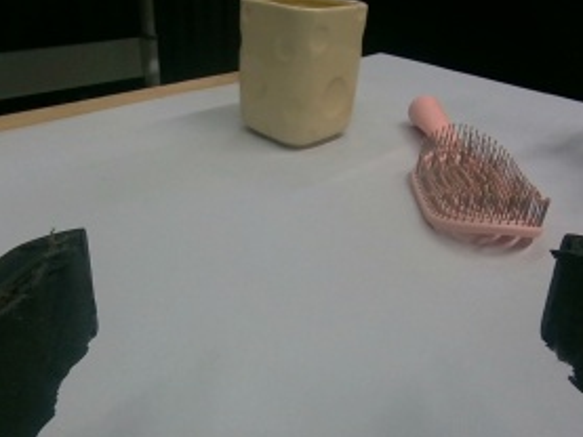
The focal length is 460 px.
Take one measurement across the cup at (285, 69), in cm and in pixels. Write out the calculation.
Actual span ~ 9.6 cm
Endpoints: (240, 69), (356, 69)
Span in the image = 356 - 240 = 116 px
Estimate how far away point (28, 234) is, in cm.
26.5
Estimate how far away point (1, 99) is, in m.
1.572
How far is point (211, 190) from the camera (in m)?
0.321
